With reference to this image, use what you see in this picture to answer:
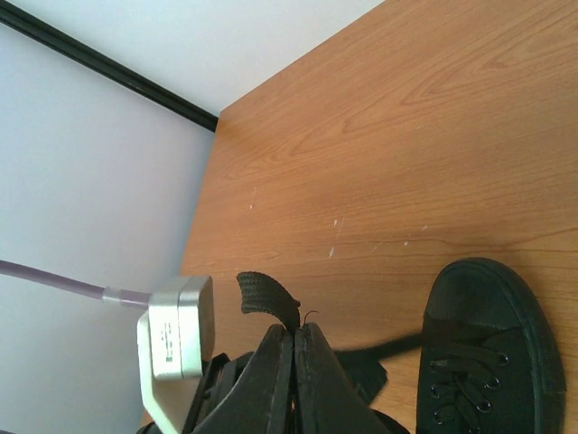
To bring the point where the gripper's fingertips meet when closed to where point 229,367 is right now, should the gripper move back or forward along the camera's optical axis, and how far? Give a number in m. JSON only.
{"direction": "forward", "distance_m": 0.116}

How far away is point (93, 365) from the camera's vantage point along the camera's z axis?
66.3 centimetres

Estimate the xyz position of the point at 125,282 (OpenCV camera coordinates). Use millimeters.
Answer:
(-336, 136, 722)

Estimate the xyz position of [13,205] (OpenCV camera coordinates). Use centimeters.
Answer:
(-48.8, -1.9, 61.9)

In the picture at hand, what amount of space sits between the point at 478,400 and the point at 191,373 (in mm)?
189

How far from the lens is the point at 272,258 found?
1.698 ft

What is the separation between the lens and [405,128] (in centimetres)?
40.9

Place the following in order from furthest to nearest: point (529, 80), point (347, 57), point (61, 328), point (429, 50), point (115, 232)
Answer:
point (115, 232)
point (61, 328)
point (347, 57)
point (429, 50)
point (529, 80)

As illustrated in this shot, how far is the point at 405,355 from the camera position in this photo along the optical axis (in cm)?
32.1

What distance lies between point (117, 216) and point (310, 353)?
75.1 centimetres

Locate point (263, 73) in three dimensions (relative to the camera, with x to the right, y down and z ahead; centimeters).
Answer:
(-5.3, -28.7, 71.0)

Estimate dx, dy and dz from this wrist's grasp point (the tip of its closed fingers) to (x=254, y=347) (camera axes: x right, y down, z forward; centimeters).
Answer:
(-4.9, 14.5, 38.7)

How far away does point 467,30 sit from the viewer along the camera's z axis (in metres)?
0.387

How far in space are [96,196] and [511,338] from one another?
0.729 meters

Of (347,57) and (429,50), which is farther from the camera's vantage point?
(347,57)

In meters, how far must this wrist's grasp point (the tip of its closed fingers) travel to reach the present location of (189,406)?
0.114

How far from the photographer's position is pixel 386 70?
18.30 inches

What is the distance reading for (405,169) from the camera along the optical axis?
390 millimetres

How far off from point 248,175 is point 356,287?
0.335 m

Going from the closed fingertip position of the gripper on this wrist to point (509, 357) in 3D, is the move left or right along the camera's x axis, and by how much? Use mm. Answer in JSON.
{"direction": "right", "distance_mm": 144}

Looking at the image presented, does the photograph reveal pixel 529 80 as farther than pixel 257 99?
No

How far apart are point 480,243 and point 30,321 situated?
0.707 meters

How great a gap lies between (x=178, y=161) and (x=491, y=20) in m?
0.674

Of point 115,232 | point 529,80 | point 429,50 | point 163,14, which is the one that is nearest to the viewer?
point 529,80

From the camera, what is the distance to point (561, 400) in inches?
8.84

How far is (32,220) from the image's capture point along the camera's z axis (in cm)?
63.4

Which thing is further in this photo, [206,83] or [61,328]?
[206,83]
